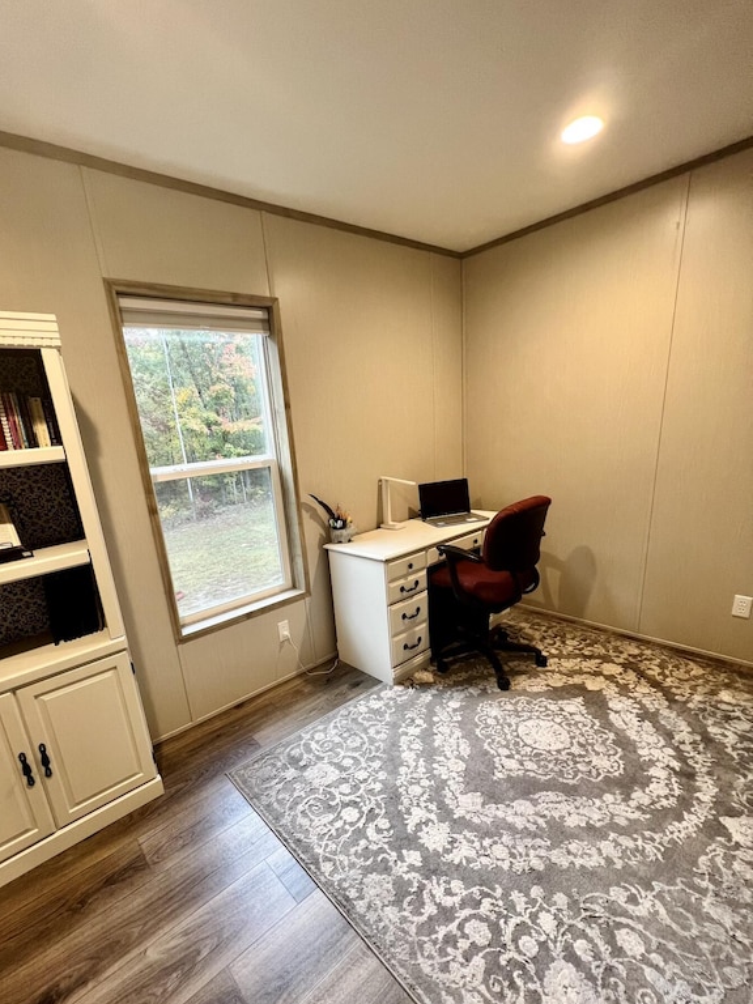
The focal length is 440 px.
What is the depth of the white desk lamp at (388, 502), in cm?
284.4
